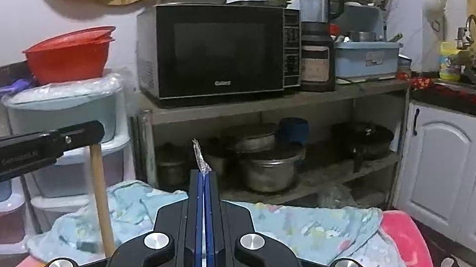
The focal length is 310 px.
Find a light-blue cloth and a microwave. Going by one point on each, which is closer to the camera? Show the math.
Light-blue cloth: pixel (322, 235), depth ≈ 55.9 cm
Microwave: pixel (198, 51), depth ≈ 82.9 cm
Compare the depths: 55.9 < 82.9
Closer to the camera: light-blue cloth
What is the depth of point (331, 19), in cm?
99.4
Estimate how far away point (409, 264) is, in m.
0.423
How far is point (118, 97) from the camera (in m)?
0.843
